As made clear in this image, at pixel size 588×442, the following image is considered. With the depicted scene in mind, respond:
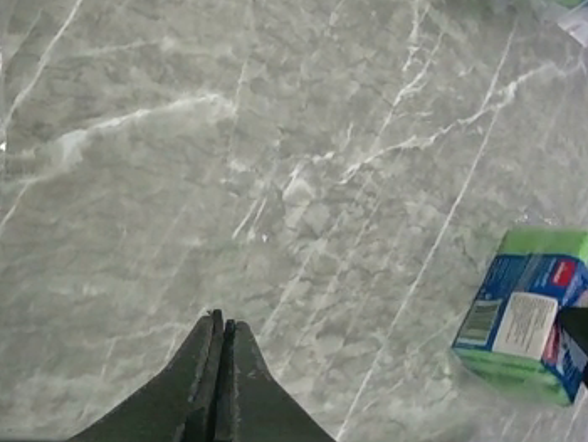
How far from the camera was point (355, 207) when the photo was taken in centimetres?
40.5

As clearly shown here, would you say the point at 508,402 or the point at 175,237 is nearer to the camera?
the point at 175,237

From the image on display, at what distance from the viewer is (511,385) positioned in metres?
0.503

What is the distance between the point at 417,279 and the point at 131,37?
0.881 ft

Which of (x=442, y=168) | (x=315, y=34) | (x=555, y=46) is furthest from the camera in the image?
(x=555, y=46)

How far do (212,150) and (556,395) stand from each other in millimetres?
327

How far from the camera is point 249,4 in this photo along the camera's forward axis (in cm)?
32.7

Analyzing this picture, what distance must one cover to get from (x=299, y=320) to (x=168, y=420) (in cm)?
29.5

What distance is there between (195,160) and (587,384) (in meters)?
0.363

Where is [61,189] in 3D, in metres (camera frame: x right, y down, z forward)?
(-0.095, -0.013, 0.263)

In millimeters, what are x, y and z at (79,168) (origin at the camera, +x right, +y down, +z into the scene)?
(-89, -21, 269)

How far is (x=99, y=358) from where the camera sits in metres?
0.284

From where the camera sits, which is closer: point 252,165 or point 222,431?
point 222,431

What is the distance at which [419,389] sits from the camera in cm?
48.3

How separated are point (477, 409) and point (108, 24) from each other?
43.7 cm

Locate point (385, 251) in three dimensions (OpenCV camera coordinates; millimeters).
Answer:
(59, 20, 432)

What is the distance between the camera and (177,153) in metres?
0.304

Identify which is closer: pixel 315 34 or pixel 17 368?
pixel 17 368

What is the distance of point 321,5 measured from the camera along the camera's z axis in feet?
1.198

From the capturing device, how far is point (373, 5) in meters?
0.398

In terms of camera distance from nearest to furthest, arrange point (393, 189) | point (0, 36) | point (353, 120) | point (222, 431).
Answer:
point (222, 431), point (0, 36), point (353, 120), point (393, 189)

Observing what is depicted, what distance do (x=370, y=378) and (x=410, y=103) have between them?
0.599 ft

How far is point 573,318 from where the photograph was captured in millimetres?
476
